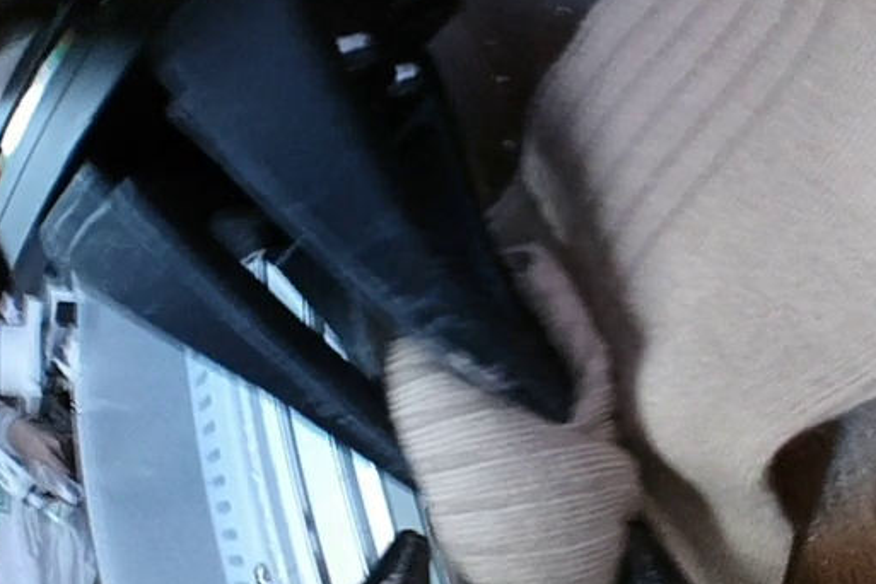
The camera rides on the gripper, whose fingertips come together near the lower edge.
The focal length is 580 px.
Question: Tell me how the hand must move, in its own frame, to be at the tan ribbed sock at 789,151. Give it in metres.
Answer: right 0.039 m; up 0.068 m; forward 0.015 m

